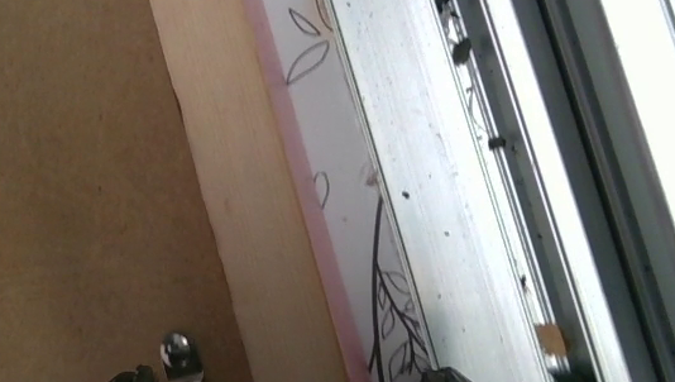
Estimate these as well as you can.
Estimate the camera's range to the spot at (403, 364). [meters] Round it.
0.10 m
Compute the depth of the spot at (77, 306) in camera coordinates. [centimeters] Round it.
10 cm
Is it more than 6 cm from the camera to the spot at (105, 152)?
yes
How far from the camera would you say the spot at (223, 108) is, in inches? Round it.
4 in
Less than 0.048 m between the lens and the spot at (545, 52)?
no
